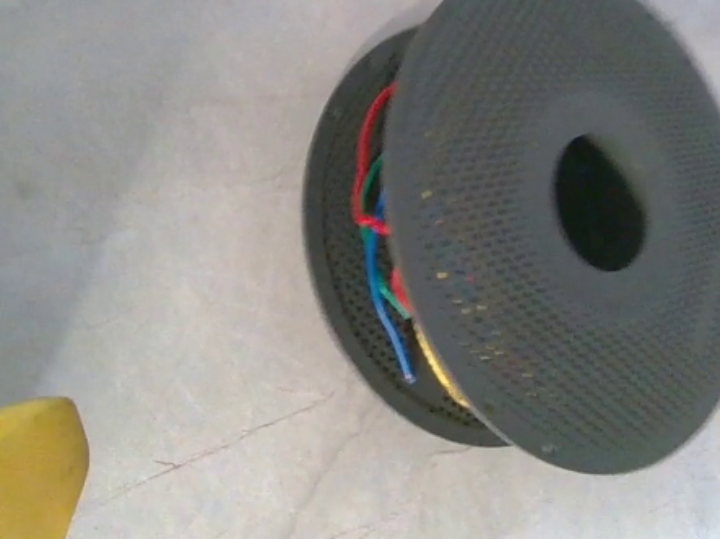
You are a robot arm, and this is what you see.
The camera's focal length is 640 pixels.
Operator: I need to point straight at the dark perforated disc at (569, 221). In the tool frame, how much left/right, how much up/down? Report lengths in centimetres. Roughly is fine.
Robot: Right: 7 centimetres; down: 5 centimetres.
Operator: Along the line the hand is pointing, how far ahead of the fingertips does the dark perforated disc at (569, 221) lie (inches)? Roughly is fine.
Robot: 6 inches.
